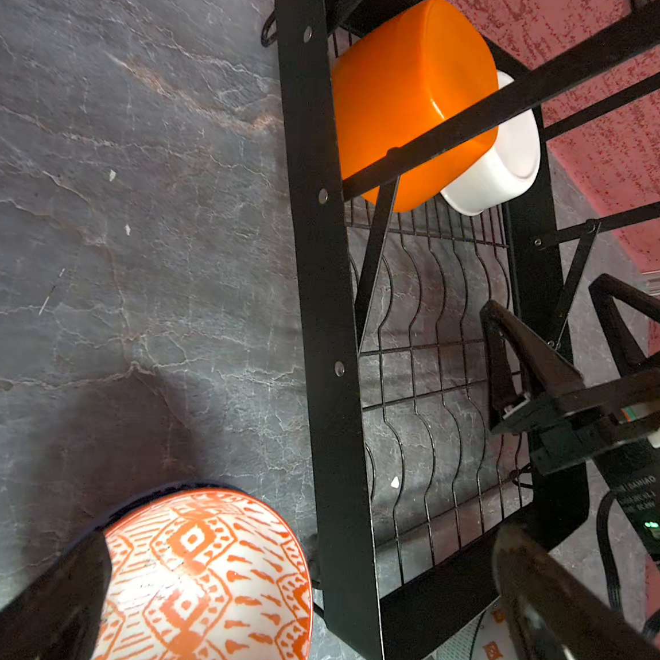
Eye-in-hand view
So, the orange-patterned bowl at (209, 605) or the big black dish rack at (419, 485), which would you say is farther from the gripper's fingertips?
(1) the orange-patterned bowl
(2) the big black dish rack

2

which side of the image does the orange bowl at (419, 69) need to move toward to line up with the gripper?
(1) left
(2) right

1

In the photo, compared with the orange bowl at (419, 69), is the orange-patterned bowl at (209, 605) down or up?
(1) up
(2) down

2

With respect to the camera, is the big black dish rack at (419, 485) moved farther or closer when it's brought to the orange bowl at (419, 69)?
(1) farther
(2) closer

2

